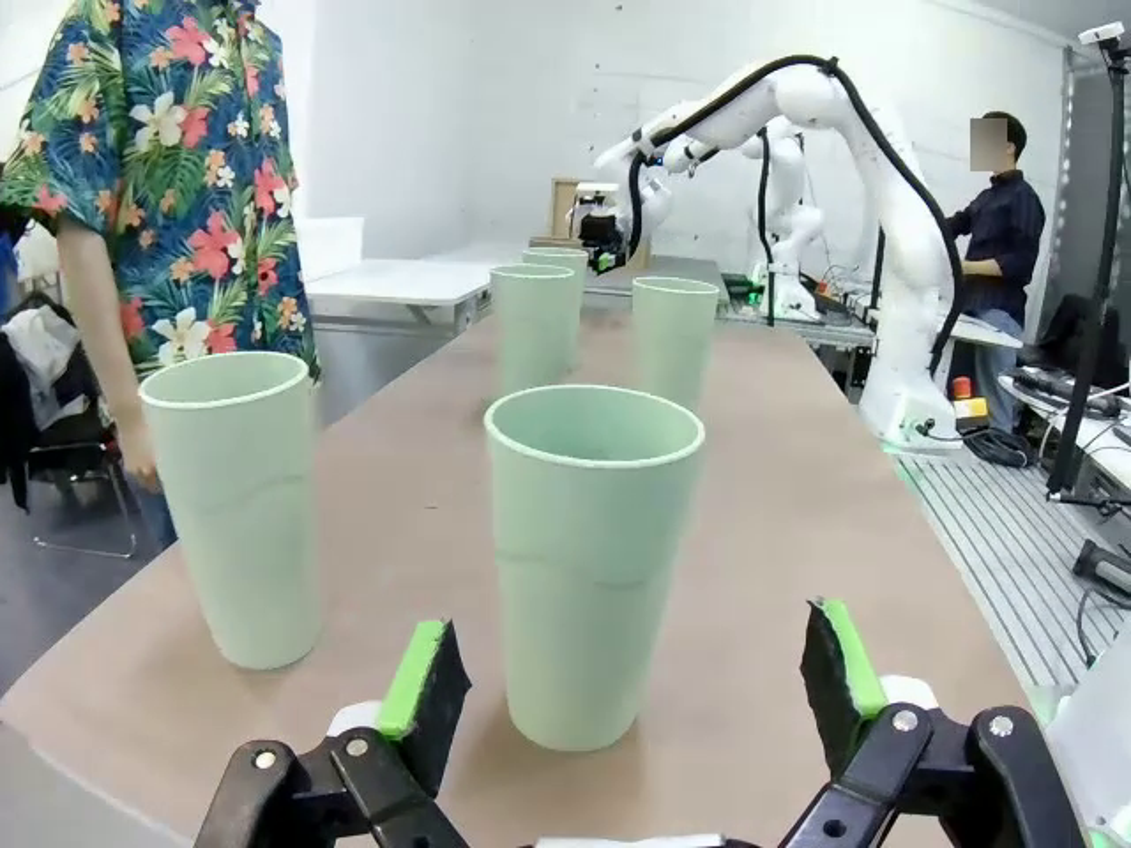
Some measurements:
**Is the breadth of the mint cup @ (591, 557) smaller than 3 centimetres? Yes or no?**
No.

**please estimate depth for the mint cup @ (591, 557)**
0.238 metres.

